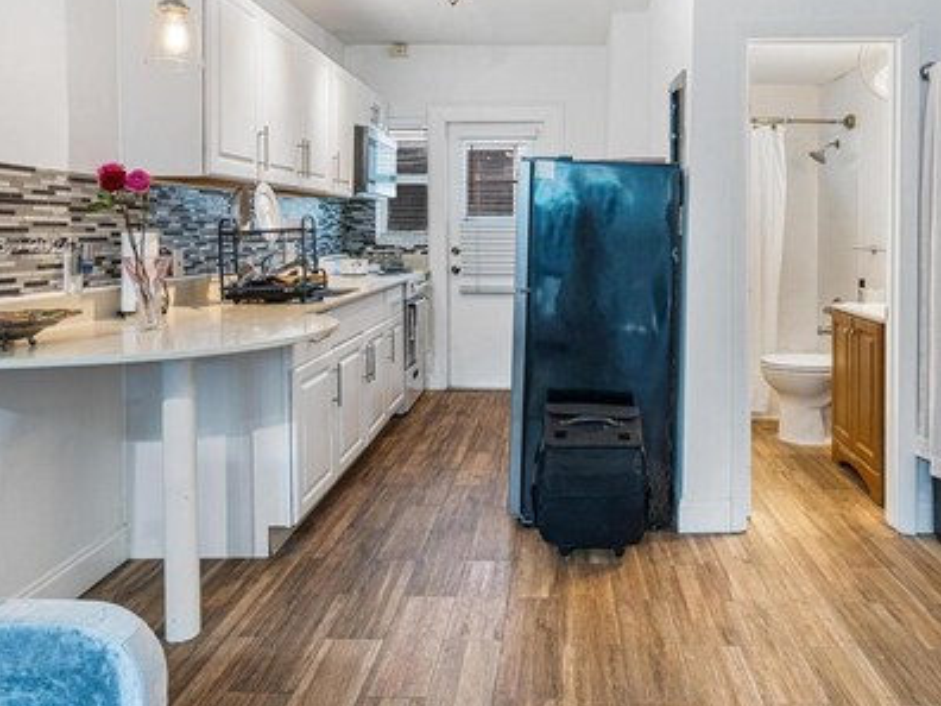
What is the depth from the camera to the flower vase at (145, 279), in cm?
239.6
